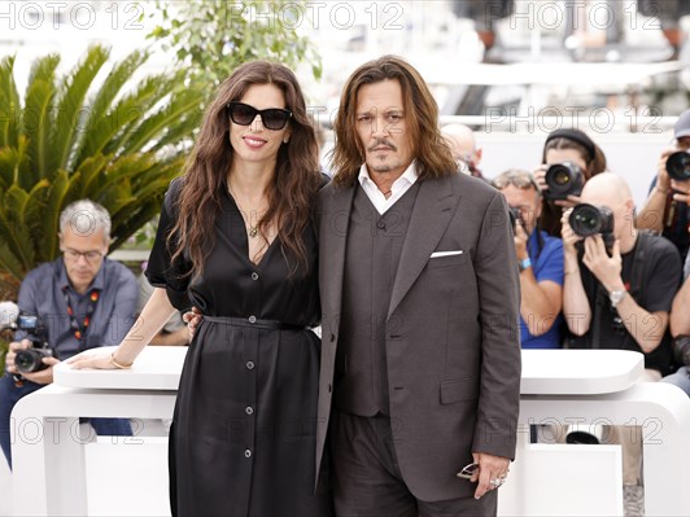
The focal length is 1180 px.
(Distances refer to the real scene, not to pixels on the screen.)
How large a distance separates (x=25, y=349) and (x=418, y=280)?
271 cm

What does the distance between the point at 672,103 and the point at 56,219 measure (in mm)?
10872

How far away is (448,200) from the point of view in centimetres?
301

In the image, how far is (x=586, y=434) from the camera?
4818 millimetres

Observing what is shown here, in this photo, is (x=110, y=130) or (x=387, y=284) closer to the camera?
(x=387, y=284)

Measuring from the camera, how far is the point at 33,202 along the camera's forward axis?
660 centimetres

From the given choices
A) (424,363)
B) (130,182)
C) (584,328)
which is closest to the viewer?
(424,363)

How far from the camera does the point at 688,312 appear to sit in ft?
16.4

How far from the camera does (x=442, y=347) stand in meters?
2.98

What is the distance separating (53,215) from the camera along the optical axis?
22.0 feet

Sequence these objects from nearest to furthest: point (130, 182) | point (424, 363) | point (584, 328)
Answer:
point (424, 363), point (584, 328), point (130, 182)

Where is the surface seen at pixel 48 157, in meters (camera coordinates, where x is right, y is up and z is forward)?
(-1.70, 0.58, 6.79)

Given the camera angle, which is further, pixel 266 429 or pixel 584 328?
pixel 584 328

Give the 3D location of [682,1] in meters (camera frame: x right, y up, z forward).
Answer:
(2.65, 2.01, 9.22)

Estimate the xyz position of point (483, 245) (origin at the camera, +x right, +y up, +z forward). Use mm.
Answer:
(348, 33, 2968)

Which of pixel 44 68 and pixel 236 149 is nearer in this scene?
pixel 236 149

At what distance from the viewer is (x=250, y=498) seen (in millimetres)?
3187

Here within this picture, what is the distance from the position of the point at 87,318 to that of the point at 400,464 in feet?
9.77

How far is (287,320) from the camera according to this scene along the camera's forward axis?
318cm

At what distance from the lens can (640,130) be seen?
314 inches

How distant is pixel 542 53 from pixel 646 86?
2.82m

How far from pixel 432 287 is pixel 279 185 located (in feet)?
1.78

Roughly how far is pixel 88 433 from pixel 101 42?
126 inches
